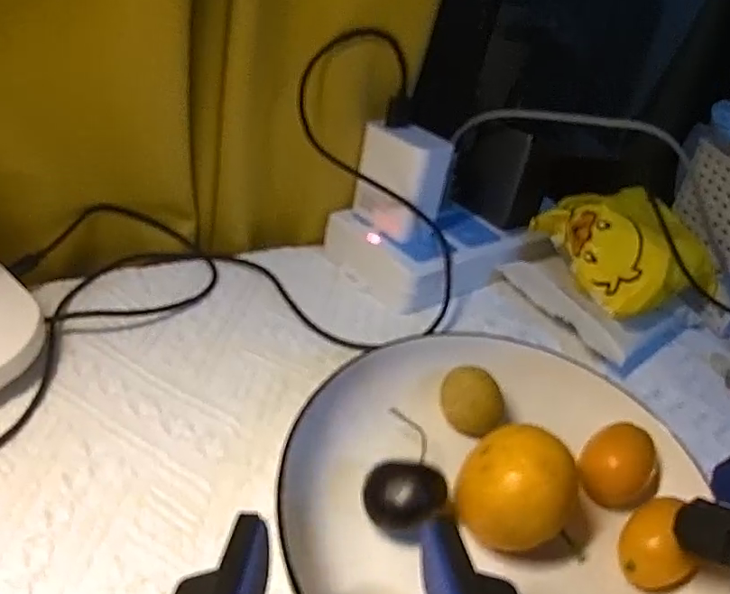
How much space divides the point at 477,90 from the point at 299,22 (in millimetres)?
177

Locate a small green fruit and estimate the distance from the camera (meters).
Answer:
[472,398], 0.211 meters

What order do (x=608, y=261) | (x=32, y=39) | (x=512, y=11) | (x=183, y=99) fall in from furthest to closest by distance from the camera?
(x=512, y=11) → (x=608, y=261) → (x=183, y=99) → (x=32, y=39)

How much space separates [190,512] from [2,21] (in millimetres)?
212

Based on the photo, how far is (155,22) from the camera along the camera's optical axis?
20.1 centimetres

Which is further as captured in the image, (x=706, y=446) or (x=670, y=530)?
(x=706, y=446)

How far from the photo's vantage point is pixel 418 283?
285mm

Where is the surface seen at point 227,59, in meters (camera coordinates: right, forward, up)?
(-0.063, 0.242, 0.115)

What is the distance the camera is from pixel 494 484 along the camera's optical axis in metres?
0.16

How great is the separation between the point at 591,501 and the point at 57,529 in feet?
0.67

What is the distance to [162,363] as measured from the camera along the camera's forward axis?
23.0 cm

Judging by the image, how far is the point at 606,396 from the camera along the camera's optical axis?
230 mm

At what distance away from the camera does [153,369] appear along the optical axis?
0.23 metres

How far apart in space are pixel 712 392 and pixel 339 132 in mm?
271

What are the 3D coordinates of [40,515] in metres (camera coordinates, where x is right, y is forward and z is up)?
(-0.112, 0.155, -0.071)

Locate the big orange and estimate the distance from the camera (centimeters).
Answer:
(517, 484), 15.8 centimeters

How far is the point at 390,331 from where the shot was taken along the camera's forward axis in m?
0.28

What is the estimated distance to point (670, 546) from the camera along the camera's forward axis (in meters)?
0.16

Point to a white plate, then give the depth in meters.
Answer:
[373, 389], 0.207 meters

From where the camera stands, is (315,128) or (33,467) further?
(315,128)
